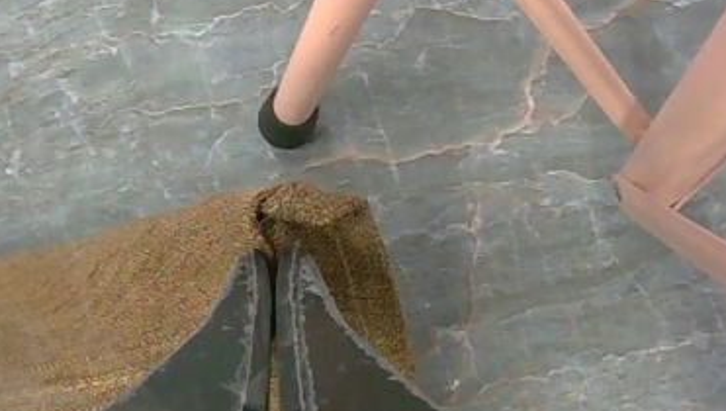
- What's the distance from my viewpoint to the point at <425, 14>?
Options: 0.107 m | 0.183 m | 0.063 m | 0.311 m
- 0.311 m
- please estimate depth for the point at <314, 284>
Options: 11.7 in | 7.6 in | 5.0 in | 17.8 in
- 5.0 in
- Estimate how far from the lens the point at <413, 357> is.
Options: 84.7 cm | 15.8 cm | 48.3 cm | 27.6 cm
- 27.6 cm
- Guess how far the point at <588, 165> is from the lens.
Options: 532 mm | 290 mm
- 290 mm
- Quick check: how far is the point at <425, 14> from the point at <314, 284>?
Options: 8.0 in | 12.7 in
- 8.0 in
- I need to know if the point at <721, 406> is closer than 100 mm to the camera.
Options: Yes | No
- No
